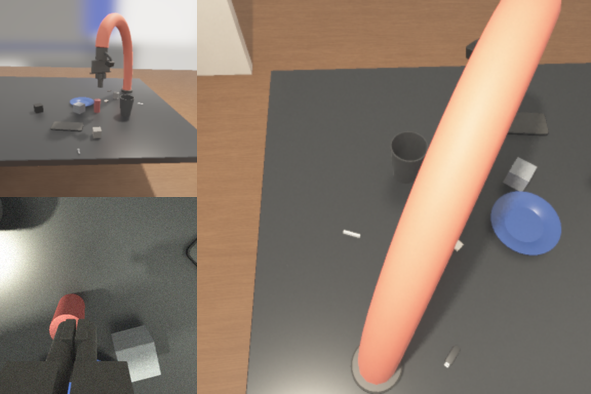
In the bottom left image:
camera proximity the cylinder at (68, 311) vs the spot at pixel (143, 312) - The cylinder at (68, 311)
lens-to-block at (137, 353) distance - 261 mm
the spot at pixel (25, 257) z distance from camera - 268 mm
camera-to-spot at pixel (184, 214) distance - 262 mm
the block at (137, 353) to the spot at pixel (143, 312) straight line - 59 mm
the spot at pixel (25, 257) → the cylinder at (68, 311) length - 95 mm
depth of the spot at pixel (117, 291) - 287 mm
